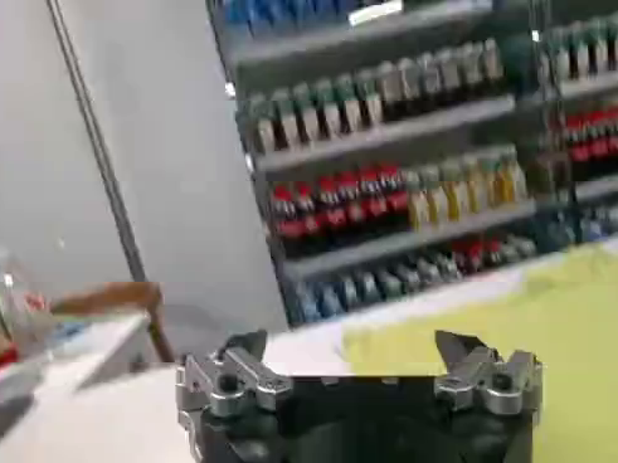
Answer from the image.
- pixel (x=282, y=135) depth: 131.9cm
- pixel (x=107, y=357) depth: 51.6cm
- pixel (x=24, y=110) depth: 175.8cm
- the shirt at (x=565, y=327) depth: 35.9cm
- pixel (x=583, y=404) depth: 27.2cm
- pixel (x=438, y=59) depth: 134.8cm
